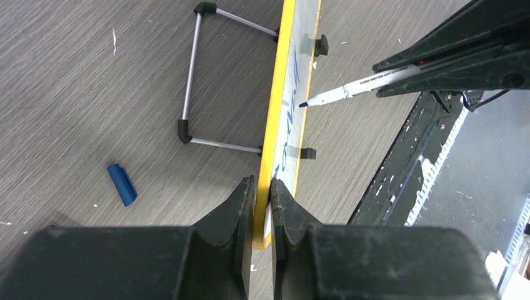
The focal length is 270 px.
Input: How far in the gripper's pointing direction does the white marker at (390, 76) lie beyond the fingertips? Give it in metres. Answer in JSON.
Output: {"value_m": 0.070}
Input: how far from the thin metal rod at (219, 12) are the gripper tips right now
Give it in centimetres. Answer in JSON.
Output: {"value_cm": 23.9}
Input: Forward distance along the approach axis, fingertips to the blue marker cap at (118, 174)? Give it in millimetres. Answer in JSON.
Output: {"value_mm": 67}
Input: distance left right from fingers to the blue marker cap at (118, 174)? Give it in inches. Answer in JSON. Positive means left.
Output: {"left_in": 5.4}
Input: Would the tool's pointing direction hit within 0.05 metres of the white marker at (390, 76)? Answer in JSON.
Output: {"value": false}
